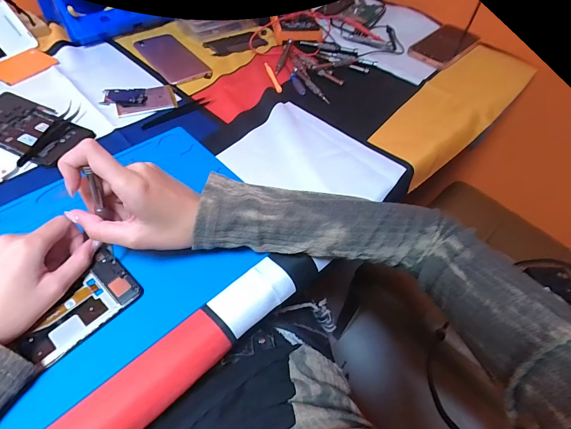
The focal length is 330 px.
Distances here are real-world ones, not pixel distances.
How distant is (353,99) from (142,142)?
0.317m

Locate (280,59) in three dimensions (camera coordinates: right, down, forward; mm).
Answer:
(-9, -265, 566)

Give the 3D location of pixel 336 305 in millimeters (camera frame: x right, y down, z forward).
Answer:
(134, 238, 861)

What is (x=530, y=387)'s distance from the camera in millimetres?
208

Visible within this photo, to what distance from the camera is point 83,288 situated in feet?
0.985

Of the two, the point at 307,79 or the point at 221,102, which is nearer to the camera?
the point at 221,102

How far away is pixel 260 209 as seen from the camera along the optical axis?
12.19 inches

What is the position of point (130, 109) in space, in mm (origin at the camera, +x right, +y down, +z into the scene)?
(-217, -148, 463)

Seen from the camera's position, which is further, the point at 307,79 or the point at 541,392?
the point at 307,79

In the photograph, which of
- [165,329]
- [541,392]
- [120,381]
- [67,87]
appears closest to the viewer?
[541,392]

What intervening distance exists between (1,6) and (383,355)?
1096 millimetres

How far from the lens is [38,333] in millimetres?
273

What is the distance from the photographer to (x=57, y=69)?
51.2cm

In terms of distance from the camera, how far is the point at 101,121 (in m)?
0.443

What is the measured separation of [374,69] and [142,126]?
1.287ft

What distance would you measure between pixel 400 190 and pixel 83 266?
372 mm

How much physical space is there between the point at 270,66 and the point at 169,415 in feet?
1.659

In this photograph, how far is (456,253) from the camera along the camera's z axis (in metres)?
0.310

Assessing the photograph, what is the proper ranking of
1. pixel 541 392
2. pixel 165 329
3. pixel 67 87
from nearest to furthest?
1. pixel 541 392
2. pixel 165 329
3. pixel 67 87

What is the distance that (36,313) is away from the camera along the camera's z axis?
264 mm

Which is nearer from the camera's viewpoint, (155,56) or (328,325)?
(328,325)

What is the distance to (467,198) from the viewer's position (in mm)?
851

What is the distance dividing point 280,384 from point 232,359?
0.059 metres
